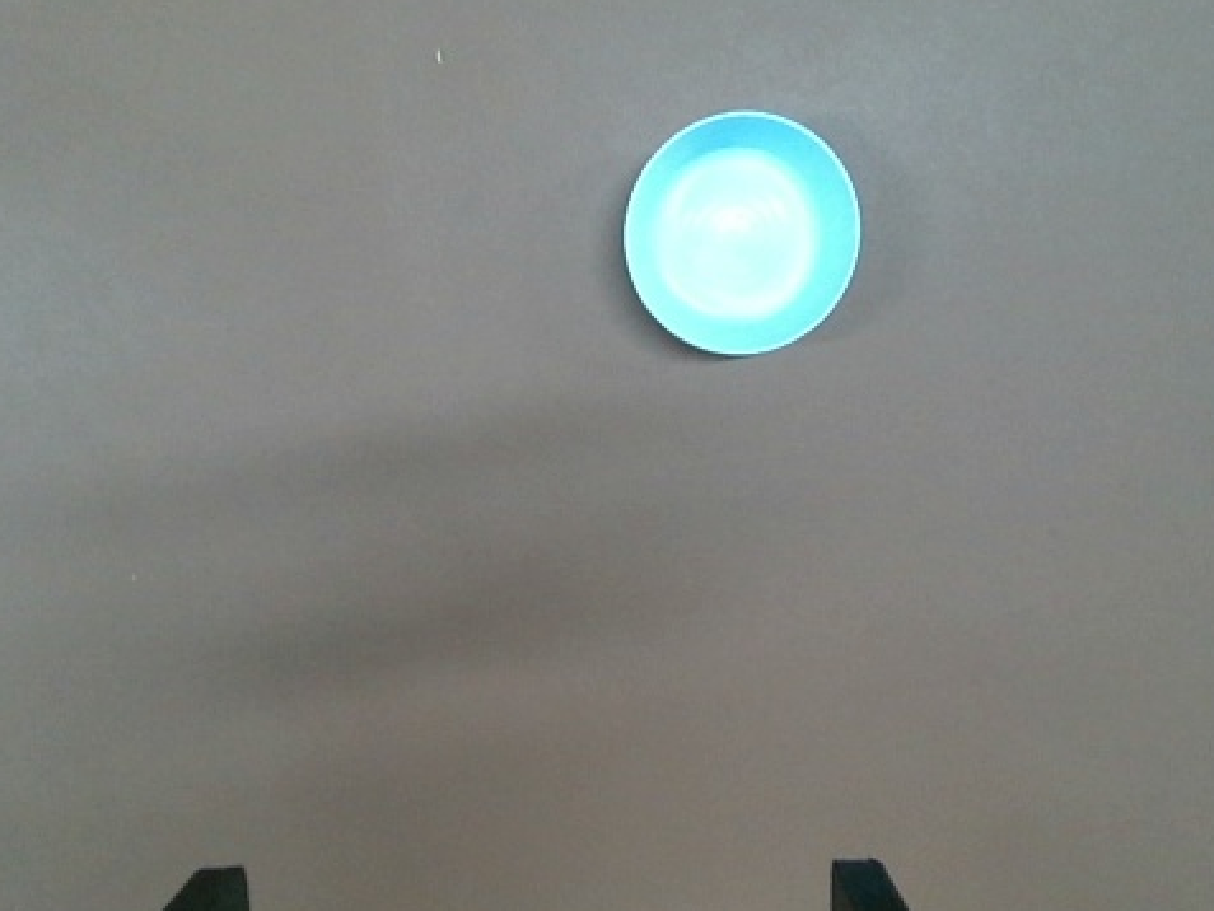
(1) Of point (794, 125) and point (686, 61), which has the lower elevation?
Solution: point (686, 61)
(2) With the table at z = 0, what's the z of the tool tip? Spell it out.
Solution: forty-two centimetres
